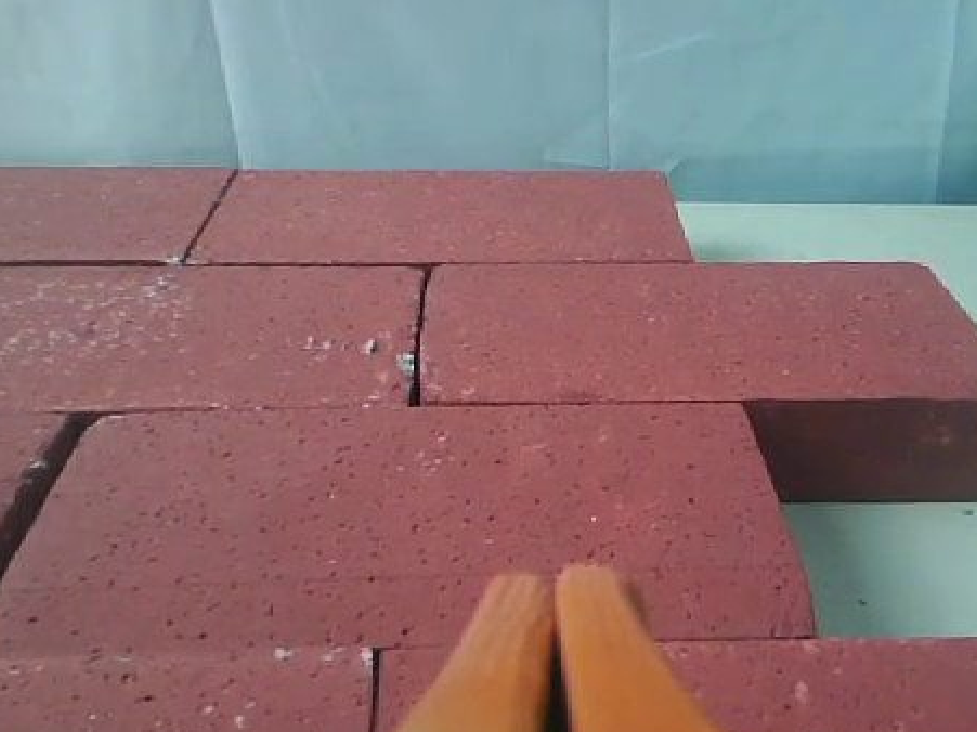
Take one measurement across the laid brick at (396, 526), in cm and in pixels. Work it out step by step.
Physical span ≈ 23.5 cm
Endpoints: (28, 536), (779, 517)
Span in pixels = √((779 − 28)² + (536 − 517)²) = 751 px
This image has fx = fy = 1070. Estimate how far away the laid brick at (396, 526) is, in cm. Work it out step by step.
Depth = focal length × physical span ÷ span in pixels = 1070 × 23.5 ÷ 751 = 33.5 cm
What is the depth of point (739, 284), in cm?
48.3
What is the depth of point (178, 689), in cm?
27.9
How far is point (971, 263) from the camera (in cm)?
62.3
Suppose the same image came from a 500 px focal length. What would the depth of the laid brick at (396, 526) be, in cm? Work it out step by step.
Depth = focal length × physical span ÷ span in pixels = 500 × 23.5 ÷ 751 = 15.6 cm
